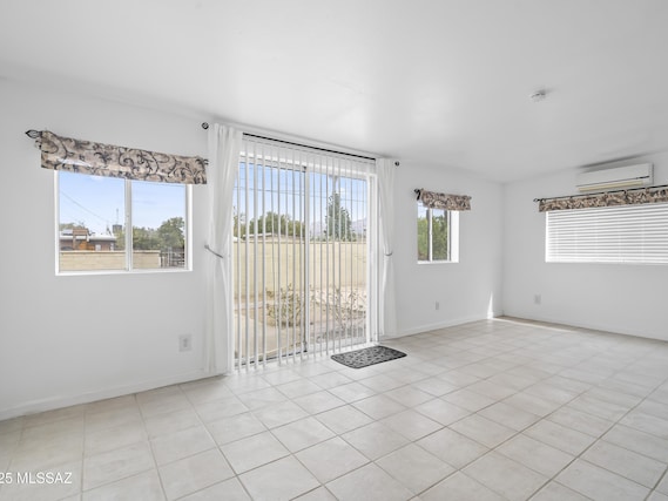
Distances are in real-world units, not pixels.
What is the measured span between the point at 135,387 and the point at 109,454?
95 cm

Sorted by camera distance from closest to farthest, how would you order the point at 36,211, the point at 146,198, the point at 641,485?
the point at 641,485
the point at 36,211
the point at 146,198

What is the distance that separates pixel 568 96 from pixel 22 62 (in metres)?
4.01

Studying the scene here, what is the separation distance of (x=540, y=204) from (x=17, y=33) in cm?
631

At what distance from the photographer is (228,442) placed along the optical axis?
2220mm

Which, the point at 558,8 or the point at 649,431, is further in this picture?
the point at 649,431

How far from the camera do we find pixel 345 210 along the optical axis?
14.0ft

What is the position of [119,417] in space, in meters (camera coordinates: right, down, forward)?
(-1.57, 1.22, 2.58)

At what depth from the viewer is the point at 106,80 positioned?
2590 millimetres

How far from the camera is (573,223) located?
5294 millimetres

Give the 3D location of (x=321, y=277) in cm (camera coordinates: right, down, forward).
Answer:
(-15, 32, 408)

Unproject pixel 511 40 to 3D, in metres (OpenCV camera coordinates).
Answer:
(1.07, -1.27, 2.05)

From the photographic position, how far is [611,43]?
2.05 m

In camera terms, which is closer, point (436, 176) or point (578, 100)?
point (578, 100)

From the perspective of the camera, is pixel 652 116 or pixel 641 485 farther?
pixel 652 116

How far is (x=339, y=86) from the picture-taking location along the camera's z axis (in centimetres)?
265

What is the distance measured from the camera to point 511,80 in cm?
252

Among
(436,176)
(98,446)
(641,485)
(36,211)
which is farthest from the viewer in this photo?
(436,176)

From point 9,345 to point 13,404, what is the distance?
43cm

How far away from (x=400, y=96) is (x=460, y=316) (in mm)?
3907

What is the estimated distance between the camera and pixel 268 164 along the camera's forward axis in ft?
12.1

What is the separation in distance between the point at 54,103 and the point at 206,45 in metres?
1.48

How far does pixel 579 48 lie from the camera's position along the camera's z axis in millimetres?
2107
